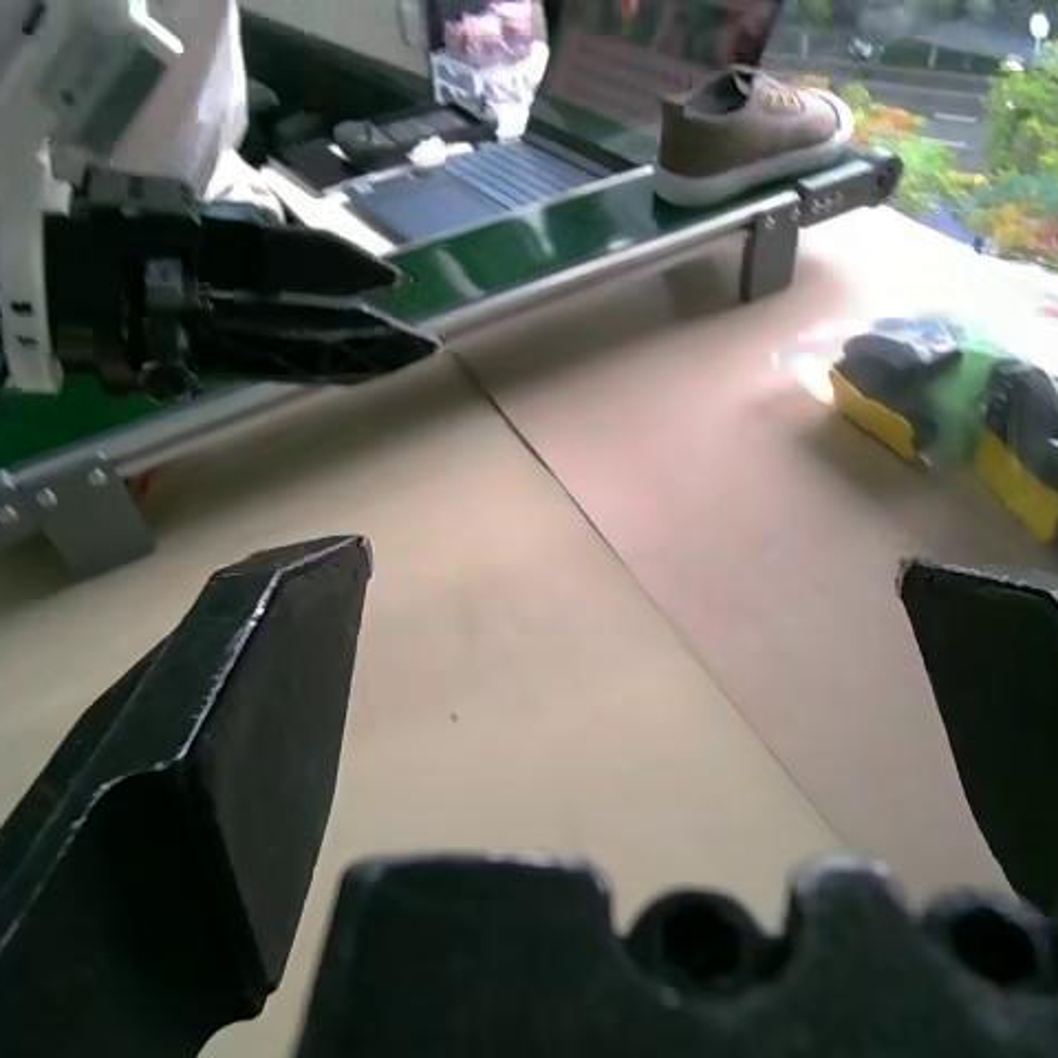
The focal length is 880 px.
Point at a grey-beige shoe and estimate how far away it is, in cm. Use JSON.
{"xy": [750, 131], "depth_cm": 54.7}
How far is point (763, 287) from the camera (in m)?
0.600
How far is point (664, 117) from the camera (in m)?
0.560
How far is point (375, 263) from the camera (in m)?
0.335
